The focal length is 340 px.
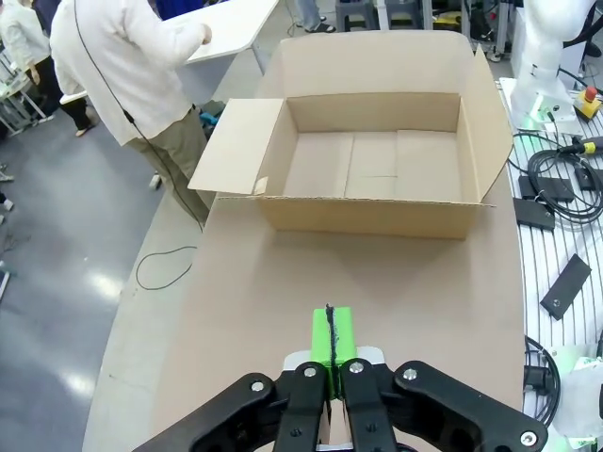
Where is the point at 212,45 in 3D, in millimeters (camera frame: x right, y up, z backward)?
(-331, 702, -1144)

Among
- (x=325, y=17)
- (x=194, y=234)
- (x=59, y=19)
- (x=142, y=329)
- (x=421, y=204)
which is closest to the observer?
(x=421, y=204)

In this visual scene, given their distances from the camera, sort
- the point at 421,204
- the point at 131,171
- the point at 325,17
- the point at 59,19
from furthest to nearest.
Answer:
the point at 325,17 > the point at 131,171 > the point at 59,19 > the point at 421,204

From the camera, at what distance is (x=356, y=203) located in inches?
19.81

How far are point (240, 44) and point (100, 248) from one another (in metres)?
1.545

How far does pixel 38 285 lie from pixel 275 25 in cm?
302.3

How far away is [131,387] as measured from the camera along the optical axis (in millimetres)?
1402

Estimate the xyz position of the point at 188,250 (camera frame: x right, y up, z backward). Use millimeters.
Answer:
(-589, -107, -1757)

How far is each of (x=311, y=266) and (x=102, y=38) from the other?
0.867 m

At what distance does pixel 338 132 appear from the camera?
71.6cm

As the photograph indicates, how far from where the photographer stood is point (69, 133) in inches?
111.95

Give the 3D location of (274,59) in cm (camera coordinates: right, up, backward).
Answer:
(-7.5, 51.2, -94.2)

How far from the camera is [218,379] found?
0.511 m

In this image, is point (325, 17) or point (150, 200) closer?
point (150, 200)

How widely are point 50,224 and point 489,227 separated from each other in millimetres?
2837

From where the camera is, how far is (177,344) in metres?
0.560

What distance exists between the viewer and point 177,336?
1.859ft

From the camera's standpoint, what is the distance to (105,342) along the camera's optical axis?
1.566 m

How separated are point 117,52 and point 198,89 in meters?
1.816

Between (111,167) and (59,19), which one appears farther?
(111,167)

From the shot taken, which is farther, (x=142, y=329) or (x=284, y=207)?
(x=142, y=329)

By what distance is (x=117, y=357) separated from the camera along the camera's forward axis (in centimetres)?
150.7

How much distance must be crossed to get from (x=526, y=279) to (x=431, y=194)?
0.289 m
